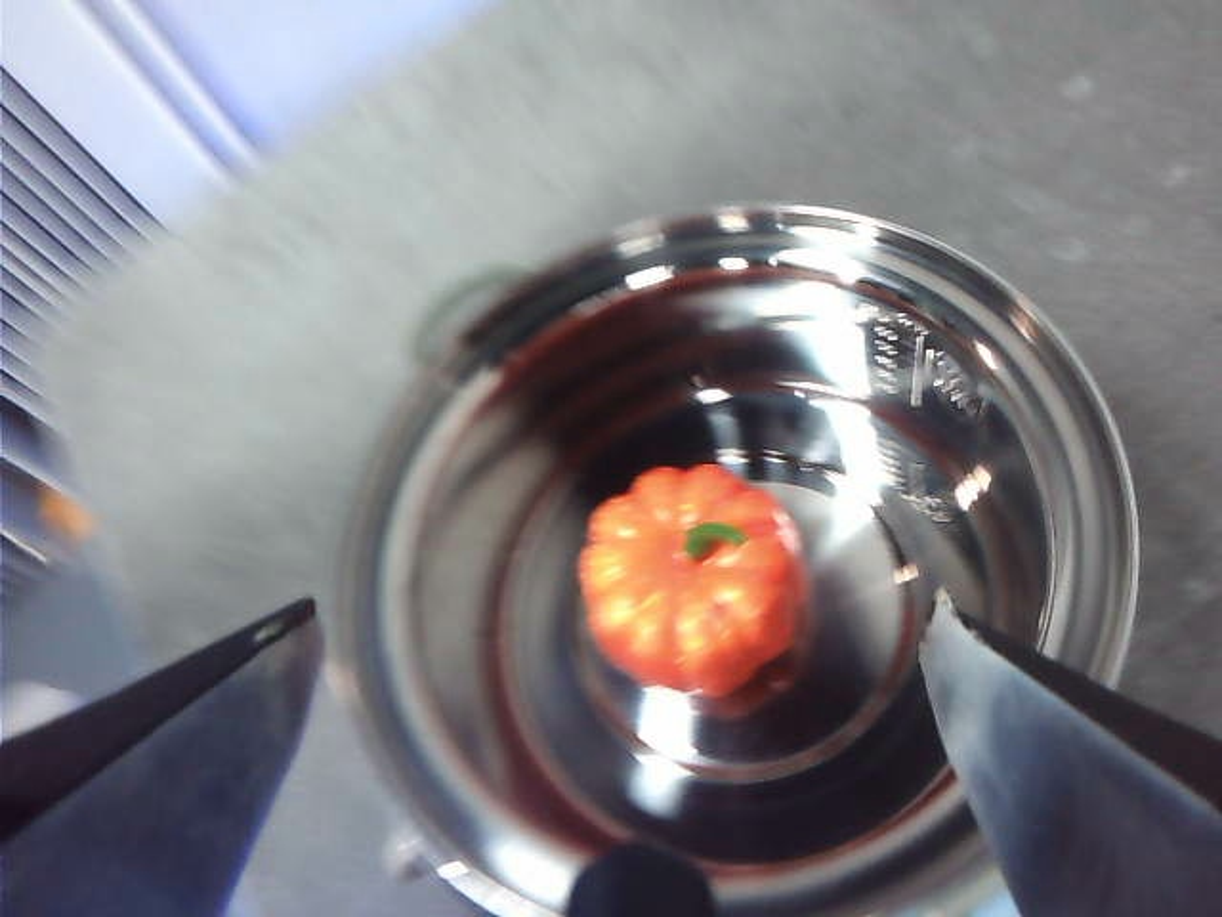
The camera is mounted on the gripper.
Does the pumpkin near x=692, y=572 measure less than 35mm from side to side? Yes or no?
no
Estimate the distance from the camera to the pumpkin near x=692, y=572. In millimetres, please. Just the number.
286
